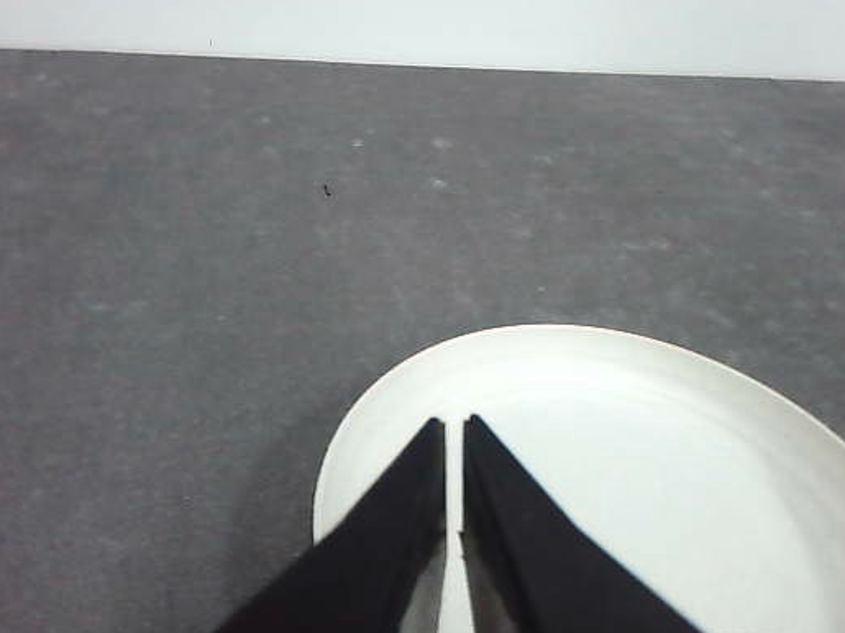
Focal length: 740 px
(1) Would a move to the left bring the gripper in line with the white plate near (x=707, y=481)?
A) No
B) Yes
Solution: A) No
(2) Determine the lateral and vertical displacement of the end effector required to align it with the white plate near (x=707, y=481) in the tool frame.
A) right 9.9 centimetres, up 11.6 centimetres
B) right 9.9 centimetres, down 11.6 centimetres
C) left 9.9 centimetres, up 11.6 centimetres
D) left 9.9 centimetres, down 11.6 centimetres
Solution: B) right 9.9 centimetres, down 11.6 centimetres
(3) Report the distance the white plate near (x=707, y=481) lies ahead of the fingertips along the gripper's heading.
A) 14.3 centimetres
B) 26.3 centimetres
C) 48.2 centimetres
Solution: A) 14.3 centimetres
